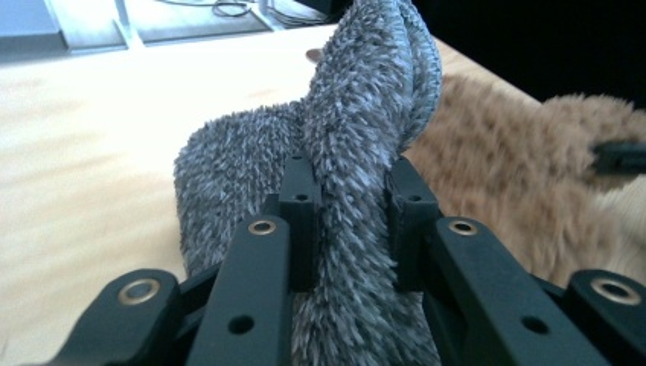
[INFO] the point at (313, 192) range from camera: 0.085 m.
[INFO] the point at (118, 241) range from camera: 0.226 m.
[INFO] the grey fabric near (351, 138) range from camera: 0.095 m.
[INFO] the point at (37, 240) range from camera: 0.217 m.
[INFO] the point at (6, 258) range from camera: 0.206 m.
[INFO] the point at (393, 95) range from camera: 0.098 m.
